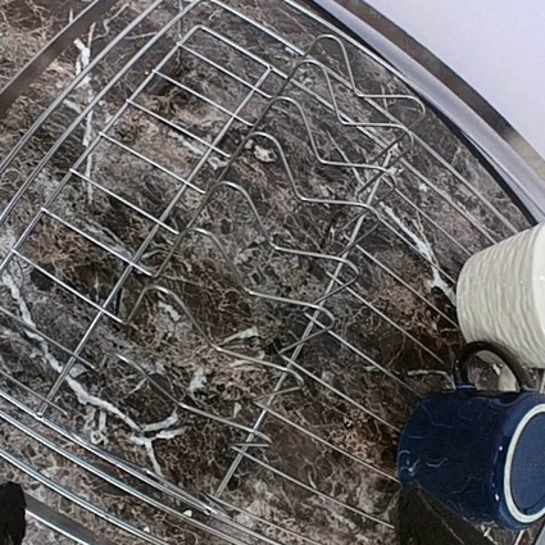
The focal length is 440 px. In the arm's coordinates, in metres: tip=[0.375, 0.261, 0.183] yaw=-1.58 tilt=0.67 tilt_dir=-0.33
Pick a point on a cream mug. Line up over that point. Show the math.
Cream mug: at (534, 293)
Going straight down, the gripper lands at: (144, 429)
Error right in the image ~ 0.209 m
Error up in the image ~ 0.073 m
Image right, in the arm's axes = (cos(yaw), sin(yaw)) = (cos(-1.58), sin(-1.58)) = (-0.009, -1.000)
Image up, in the arm's axes = (-sin(yaw), cos(yaw)) = (1.000, -0.009)
Move = error right * image right + error up * image up = 0.209 * (-0.009, -1.000) + 0.073 * (1.000, -0.009) = (0.071, -0.210) m
Goal = tip + move = (0.375, 0.261) + (0.071, -0.210) = (0.446, 0.051) m
Length of the move = sqrt(0.071**2 + (-0.210)**2) = 0.222 m
Already lined up (within 0.02 m)? 0.222 >= 0.02, so no
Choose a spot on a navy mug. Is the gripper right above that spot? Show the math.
Navy mug: at (482, 450)
Going straight down, the gripper lands at: (144, 429)
Error right in the image ~ 0.170 m
Error up in the image ~ -0.014 m
Image right, in the arm's axes = (cos(yaw), sin(yaw)) = (cos(-1.58), sin(-1.58)) = (-0.009, -1.000)
Image up, in the arm's axes = (-sin(yaw), cos(yaw)) = (1.000, -0.009)
Move = error right * image right + error up * image up = 0.170 * (-0.009, -1.000) + (-0.014) * (1.000, -0.009) = (-0.016, -0.170) m
Goal = tip + move = (0.375, 0.261) + (-0.016, -0.170) = (0.359, 0.091) m
Length of the move = sqrt((-0.016)**2 + (-0.170)**2) = 0.171 m
Lined up (within 0.02 m)? 0.171 >= 0.02, so no
